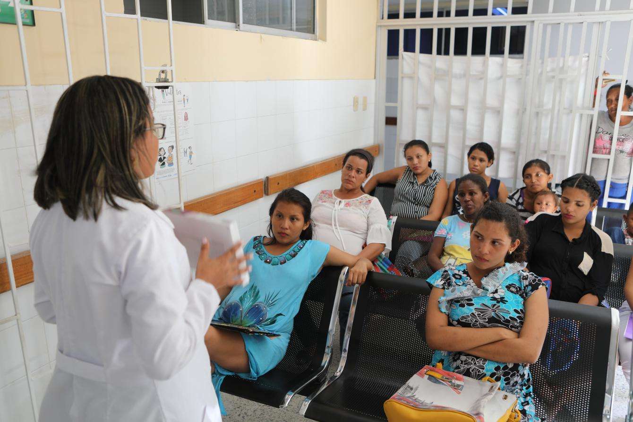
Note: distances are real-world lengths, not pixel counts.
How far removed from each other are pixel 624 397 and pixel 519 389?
1241 mm

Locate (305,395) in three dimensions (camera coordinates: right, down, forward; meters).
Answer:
(-0.04, 0.73, 2.04)

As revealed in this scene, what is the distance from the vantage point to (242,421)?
8.23 feet

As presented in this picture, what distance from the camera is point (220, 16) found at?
3.34 m

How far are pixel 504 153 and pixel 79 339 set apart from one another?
15.5 feet

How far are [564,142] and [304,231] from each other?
3372 millimetres

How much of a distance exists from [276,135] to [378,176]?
0.90 metres

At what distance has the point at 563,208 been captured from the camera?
2582 mm

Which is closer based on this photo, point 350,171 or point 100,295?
point 100,295

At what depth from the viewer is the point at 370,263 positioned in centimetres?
225

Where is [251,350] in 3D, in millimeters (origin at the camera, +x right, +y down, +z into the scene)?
(-255, 547, 2035)

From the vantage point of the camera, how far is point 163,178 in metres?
2.73

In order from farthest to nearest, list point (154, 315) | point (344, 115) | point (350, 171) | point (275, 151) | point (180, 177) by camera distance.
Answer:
point (344, 115) > point (275, 151) > point (350, 171) > point (180, 177) > point (154, 315)

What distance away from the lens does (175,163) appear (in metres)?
2.83

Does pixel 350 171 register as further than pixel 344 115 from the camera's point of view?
No

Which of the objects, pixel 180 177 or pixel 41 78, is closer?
pixel 41 78

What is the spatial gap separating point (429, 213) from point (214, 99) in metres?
1.69

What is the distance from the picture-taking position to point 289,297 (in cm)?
218

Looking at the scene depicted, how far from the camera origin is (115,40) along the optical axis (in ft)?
8.02

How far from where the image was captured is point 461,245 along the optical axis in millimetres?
2906

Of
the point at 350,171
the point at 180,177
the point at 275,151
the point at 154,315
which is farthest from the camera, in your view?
the point at 275,151

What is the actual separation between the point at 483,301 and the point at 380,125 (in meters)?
3.98

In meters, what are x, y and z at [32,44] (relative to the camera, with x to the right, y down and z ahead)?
(-1.13, -0.66, 2.07)
